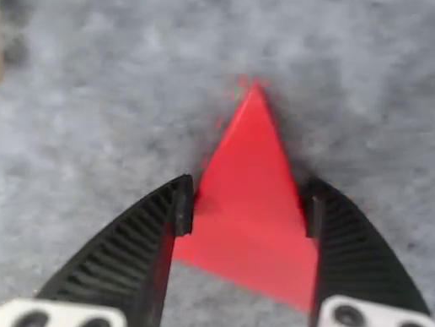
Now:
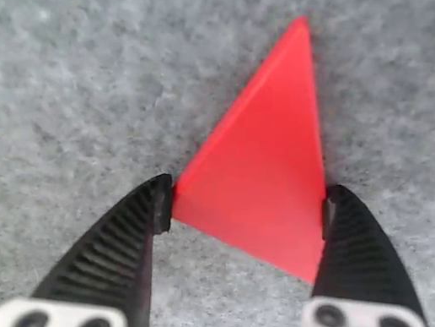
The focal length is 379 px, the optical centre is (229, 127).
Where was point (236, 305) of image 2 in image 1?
out of view
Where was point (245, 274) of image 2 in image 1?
out of view
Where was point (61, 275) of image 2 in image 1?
on the gripper
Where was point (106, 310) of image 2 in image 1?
on the gripper
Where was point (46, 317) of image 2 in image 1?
on the gripper
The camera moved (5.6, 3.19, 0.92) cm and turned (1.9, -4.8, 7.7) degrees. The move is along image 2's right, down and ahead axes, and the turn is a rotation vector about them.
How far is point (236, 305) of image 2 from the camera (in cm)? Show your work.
Same point in image 1: out of view, so can't triangulate
Depth ≈ 14.6 cm
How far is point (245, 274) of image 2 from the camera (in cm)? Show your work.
Same point in image 1: out of view, so can't triangulate
Depth ≈ 13.7 cm
